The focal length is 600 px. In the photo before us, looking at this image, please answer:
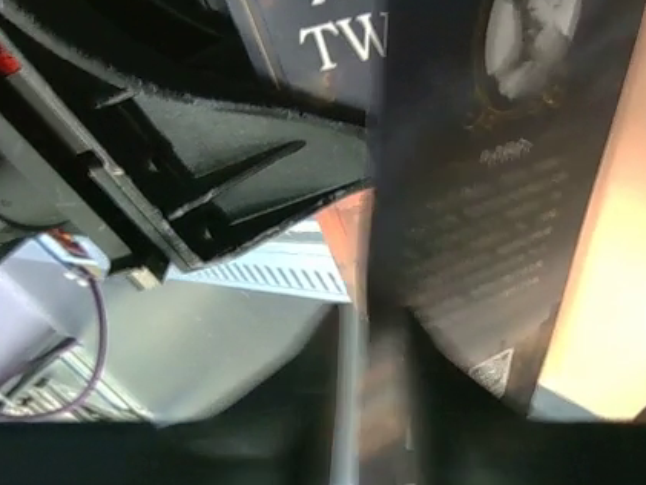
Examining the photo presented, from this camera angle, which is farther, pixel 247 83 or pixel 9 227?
pixel 9 227

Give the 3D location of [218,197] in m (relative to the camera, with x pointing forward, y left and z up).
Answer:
(0.198, 0.033, 0.015)

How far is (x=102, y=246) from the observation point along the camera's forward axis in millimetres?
197

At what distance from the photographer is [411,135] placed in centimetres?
11.9

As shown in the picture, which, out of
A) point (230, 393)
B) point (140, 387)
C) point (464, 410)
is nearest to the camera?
point (464, 410)

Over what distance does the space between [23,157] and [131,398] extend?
32.99 inches

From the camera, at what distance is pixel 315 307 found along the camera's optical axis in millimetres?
400

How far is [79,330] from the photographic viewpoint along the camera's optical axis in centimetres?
81.1

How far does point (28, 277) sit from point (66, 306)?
5.7 centimetres

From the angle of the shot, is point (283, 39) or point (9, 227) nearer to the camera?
point (283, 39)

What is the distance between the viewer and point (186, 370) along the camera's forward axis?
66.9 cm

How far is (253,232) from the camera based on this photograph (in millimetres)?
202

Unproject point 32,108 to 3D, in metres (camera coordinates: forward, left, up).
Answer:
(0.173, 0.080, 0.037)

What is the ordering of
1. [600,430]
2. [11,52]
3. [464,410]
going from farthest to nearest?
[11,52]
[464,410]
[600,430]

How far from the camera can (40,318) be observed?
870 mm

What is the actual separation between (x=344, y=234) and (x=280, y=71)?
2.46 inches

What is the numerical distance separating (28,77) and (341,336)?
0.355ft

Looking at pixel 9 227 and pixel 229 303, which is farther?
pixel 229 303

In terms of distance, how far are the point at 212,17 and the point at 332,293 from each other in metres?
0.21

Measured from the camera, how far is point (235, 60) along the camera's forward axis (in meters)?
0.20

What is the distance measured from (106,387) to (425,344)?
972 mm

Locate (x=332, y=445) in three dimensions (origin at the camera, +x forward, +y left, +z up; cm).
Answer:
(9.0, -0.1, -3.0)

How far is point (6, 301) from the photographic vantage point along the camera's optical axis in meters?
0.85
